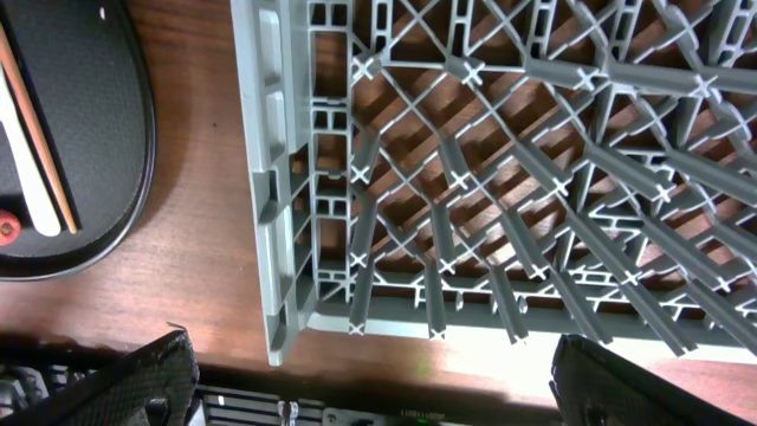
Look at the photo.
In the wrist camera frame, the gripper points at the round tray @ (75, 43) by going up.
Measured along the approach axis, the fingertips are short of the round tray by 23.2 centimetres.
The left/right gap between the gripper fingers and the round tray measures 22.2 centimetres left.
